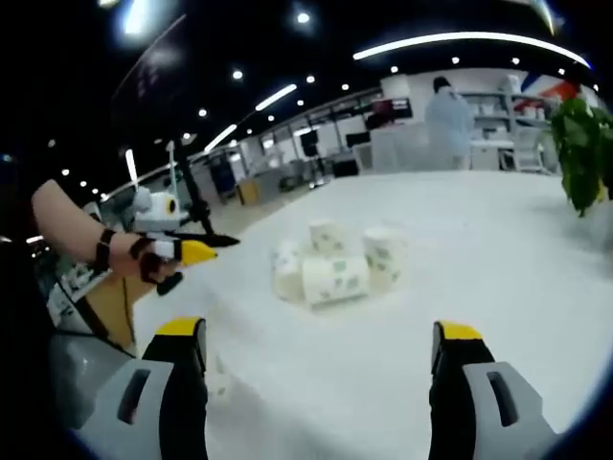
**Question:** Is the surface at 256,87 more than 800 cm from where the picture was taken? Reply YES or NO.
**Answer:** NO

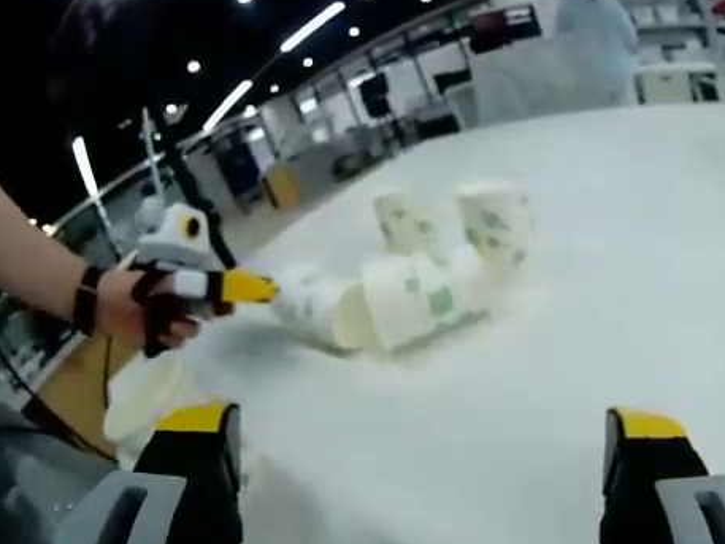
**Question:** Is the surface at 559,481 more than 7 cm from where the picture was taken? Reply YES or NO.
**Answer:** YES

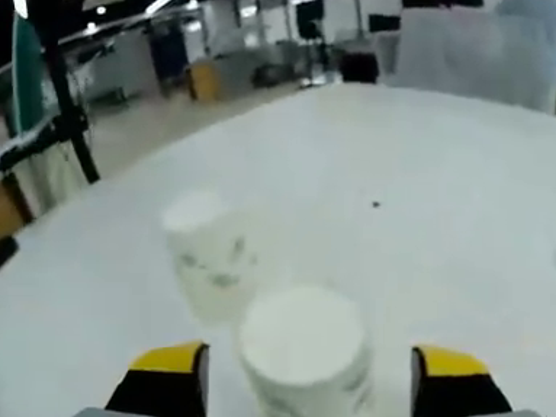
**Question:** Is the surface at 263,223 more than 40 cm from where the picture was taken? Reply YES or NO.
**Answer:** NO

